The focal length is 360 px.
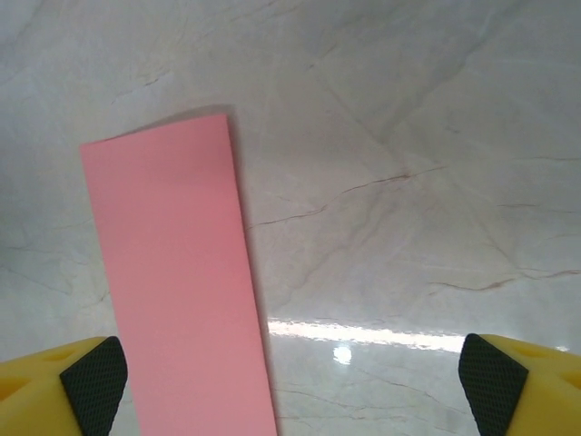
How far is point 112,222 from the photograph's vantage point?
0.648 ft

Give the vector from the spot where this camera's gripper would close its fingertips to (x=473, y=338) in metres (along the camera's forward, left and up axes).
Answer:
(-0.007, -0.044, 0.006)

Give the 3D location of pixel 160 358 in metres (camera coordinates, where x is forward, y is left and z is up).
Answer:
(0.205, 0.073, -0.080)

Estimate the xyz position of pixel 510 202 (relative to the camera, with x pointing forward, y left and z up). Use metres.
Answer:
(0.129, -0.082, 0.006)

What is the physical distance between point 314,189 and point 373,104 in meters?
0.042

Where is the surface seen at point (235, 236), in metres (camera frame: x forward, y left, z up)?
(0.172, 0.024, -0.008)

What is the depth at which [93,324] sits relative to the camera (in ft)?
0.720

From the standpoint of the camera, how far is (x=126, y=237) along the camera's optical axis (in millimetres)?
196

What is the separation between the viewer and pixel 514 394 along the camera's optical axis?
71mm

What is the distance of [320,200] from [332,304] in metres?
0.048

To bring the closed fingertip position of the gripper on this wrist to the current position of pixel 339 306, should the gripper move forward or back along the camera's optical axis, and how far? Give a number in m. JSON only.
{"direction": "forward", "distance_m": 0.067}

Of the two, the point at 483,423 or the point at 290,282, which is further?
the point at 290,282

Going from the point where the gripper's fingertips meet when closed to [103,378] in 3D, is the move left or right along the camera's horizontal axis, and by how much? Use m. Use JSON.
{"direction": "left", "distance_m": 0.044}

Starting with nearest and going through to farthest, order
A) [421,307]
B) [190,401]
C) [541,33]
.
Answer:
[541,33] → [421,307] → [190,401]

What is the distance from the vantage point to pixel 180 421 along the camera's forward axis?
8.22 inches

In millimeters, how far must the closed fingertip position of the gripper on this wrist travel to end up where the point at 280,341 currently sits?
86

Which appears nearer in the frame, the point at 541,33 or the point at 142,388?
the point at 541,33

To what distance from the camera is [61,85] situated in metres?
0.192

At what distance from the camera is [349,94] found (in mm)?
142

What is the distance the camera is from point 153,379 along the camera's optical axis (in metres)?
0.210

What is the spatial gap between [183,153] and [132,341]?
0.118 meters

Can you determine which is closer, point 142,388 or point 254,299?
point 254,299

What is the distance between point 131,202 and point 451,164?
6.15 inches

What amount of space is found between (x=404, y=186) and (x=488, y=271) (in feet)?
0.149

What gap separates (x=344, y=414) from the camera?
17.0 centimetres

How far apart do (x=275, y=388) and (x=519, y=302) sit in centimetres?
11.8

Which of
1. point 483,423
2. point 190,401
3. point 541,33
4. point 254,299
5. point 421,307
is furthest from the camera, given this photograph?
point 190,401
